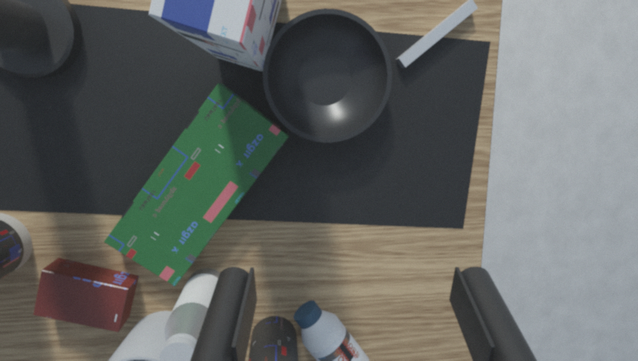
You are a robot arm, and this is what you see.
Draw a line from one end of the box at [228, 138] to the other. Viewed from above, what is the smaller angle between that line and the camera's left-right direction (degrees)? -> About 52 deg
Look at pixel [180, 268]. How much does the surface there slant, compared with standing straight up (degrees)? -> About 90 deg
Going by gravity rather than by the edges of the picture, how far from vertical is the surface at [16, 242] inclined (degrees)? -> About 0 deg
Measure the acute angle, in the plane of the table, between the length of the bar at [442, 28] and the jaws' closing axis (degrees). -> About 39 deg
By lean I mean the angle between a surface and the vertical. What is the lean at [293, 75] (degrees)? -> About 61 deg
